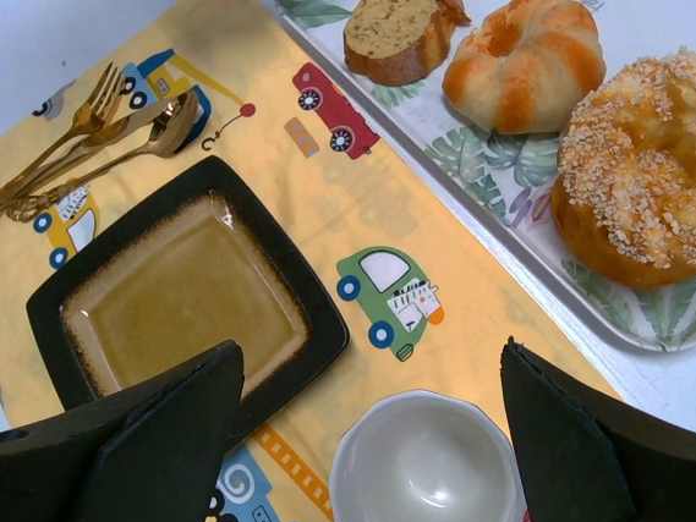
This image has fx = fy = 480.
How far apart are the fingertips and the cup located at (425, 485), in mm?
about 181mm
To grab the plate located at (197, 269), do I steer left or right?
left
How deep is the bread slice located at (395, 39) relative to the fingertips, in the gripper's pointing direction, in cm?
about 30.4cm
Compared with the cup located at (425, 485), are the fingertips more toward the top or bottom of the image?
top
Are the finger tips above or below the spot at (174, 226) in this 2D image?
below
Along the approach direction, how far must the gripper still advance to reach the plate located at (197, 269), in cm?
about 16.7cm
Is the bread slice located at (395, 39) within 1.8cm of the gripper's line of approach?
nope
